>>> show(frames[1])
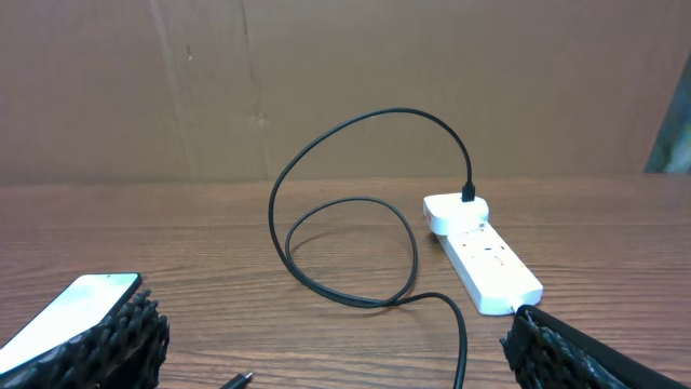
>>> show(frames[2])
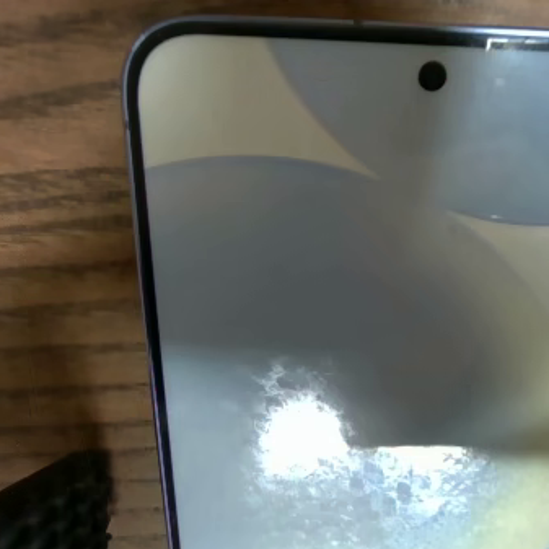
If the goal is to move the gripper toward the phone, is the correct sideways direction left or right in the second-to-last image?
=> left
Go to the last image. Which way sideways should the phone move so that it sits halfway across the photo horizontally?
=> left
